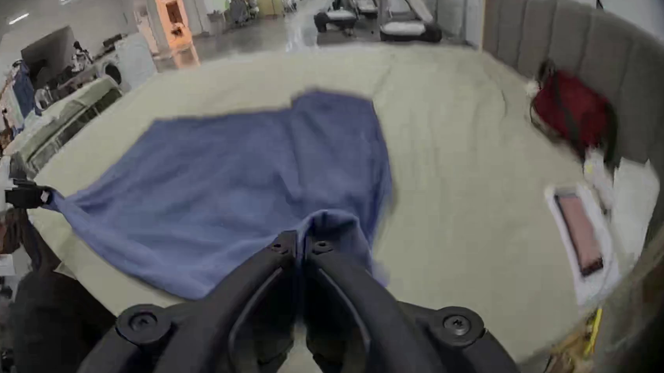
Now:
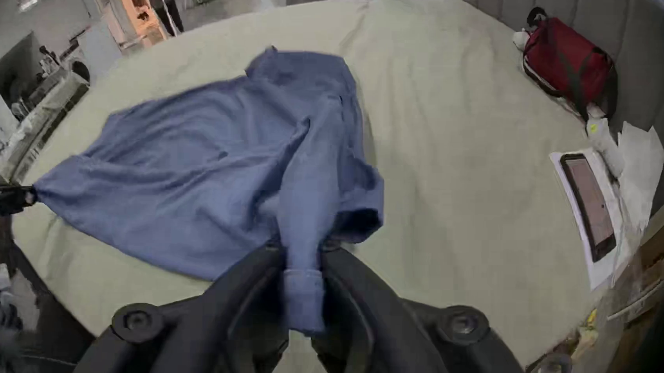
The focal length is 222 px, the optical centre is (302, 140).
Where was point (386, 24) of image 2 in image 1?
[412, 73]
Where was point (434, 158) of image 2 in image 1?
[442, 190]
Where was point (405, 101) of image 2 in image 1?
[422, 143]
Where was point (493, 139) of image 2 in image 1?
[493, 178]
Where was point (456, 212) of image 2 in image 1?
[457, 232]
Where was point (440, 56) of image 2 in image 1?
[456, 105]
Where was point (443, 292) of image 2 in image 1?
[443, 292]
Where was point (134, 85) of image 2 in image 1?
[175, 99]
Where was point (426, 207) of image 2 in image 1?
[433, 227]
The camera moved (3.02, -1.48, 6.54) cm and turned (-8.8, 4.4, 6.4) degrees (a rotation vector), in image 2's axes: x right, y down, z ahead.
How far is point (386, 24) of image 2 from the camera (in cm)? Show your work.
In image 1: (412, 73)
Lens distortion: too large to triangulate
Depth ~ 54.0 cm
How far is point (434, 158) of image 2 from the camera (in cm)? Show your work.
In image 1: (442, 190)
Lens distortion: too large to triangulate
Depth ~ 23.4 cm
